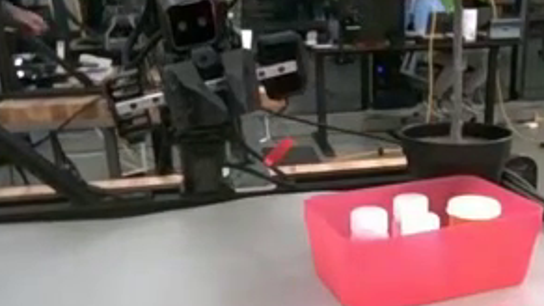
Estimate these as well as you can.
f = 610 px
Input: Does the pink-red bin at (384, 277) have a width above 30 cm?
Output: nope
Input: The spot occupied by the white cap at (367, 217) is where the plant pot at (442, 157) needs to end up; what move in the camera's left/right, up/down and forward/back directions gets it there? No need to be exact.
Output: 8 cm to the left, 6 cm down, 8 cm back
Input: The plant pot at (442, 157) won't move. To reach it, does the pink-red bin at (384, 277) go up or down in the image?
Output: up
